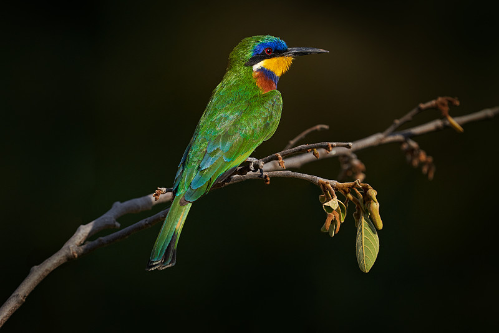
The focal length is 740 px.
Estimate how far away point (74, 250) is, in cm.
52.3
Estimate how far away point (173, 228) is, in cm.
53.9
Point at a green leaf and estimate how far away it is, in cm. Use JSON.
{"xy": [367, 243], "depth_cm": 46.4}
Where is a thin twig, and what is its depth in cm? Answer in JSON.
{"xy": [293, 152], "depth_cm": 47.0}
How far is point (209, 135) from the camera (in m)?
0.61
